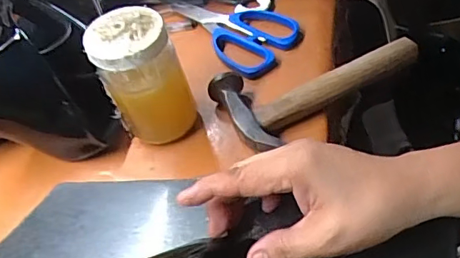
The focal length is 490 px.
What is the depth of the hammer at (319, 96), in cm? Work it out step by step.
Opposite edges: (209, 98), (419, 56)
Actual size across the view ≈ 20.0 cm
Size in pixels = √((419 − 209)² + (98 − 56)²) = 214 px
Distance = focal length × actual size ÷ size in pixels = 490 × 20.0 ÷ 214 = 45.8 cm
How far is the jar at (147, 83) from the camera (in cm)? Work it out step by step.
Opposite edges: (113, 9), (167, 144)
Actual size across the view ≈ 11.9 cm
Size in pixels = √((167 − 113)² + (144 − 9)²) = 145 px
Distance = focal length × actual size ÷ size in pixels = 490 × 11.9 ÷ 145 = 40.2 cm
